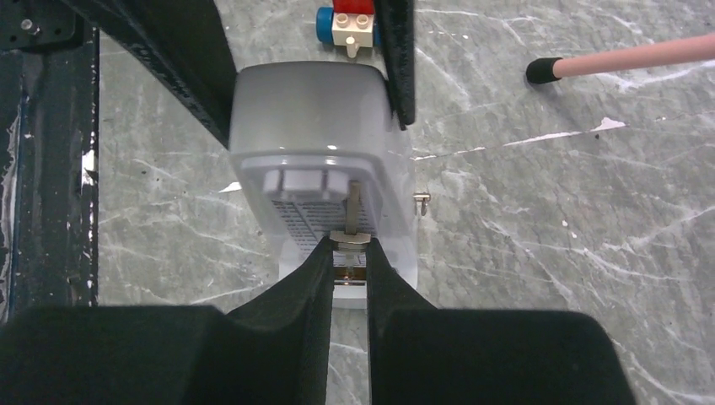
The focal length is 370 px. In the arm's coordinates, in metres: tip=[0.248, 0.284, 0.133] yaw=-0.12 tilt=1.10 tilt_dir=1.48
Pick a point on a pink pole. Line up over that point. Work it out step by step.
Pink pole: at (691, 50)
Going straight down, the gripper lands at: (350, 246)
Gap right in the image ≈ 0.181 m
Gap up in the image ≈ 0.106 m
Image right, in the arm's axes = (cos(yaw), sin(yaw)) = (cos(-0.12), sin(-0.12)) = (0.993, -0.120)
Image up, in the arm's axes = (-sin(yaw), cos(yaw)) = (0.120, 0.993)
Move = gap right × image right + gap up × image up = 0.181 × (0.993, -0.120) + 0.106 × (0.120, 0.993) = (0.192, 0.084) m
New position = tip + move = (0.248, 0.284) + (0.192, 0.084) = (0.440, 0.368) m
Length of the move = √(0.192² + 0.084²) = 0.210 m
Lined up before the move (within 0.02 m)? 0.210 ≥ 0.02, so no
